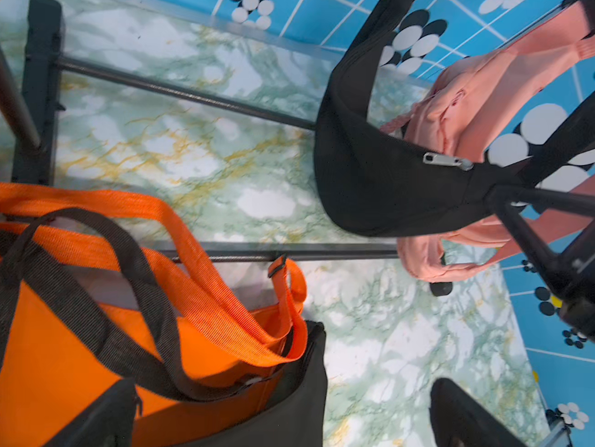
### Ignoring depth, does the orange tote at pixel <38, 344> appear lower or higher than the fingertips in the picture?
In the picture, the orange tote at pixel <38, 344> appears higher than the fingertips.

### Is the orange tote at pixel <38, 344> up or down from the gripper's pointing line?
It's down.

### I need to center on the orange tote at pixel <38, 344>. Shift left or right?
For the orange tote at pixel <38, 344>, it's left.

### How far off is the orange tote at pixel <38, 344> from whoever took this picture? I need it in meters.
Maybe 0.222 metres.

